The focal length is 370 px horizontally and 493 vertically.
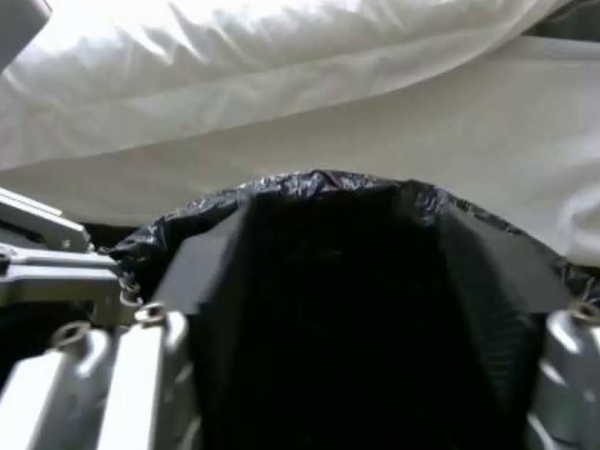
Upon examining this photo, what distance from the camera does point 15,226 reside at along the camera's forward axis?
0.442 ft

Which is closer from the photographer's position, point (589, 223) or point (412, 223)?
point (412, 223)

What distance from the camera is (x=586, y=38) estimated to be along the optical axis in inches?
21.08

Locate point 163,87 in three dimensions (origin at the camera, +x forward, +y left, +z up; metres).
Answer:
(0.385, 0.136, 0.102)

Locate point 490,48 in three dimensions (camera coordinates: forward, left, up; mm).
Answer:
(401, -209, 145)

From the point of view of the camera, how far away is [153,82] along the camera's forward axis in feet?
1.258

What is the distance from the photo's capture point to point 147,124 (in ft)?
1.299

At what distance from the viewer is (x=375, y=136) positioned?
1.373 feet

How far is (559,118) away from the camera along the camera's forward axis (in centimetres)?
43.1

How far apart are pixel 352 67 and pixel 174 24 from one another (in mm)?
178

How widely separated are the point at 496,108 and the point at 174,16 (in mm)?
360

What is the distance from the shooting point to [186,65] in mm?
381

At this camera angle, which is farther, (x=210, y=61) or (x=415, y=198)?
(x=210, y=61)

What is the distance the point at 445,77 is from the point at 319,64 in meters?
0.145

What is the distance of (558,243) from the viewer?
17.03 inches

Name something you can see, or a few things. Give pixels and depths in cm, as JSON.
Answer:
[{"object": "bin", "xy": [354, 195], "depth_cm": 14.7}]

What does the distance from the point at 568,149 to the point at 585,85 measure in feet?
0.199
